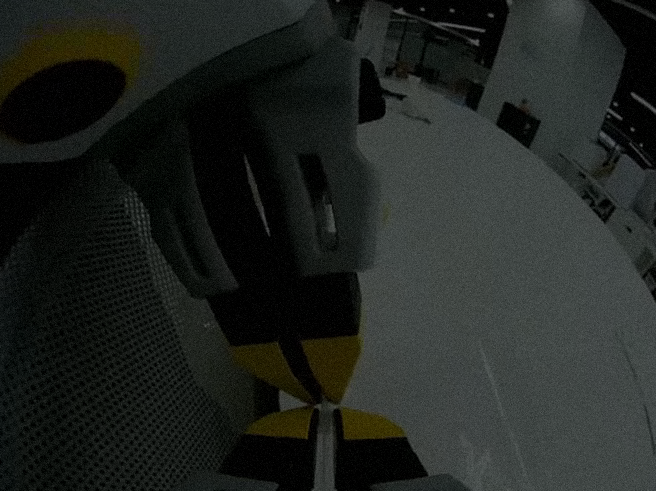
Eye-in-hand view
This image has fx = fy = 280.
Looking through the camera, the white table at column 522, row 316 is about twenty-eight centimetres away.
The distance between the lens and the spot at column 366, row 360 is twenty-one centimetres.
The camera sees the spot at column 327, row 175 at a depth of seven centimetres.
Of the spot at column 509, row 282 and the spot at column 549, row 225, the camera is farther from the spot at column 549, row 225.
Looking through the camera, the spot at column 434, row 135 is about seventy centimetres away.
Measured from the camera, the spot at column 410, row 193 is forty-two centimetres away.
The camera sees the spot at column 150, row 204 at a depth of eight centimetres.
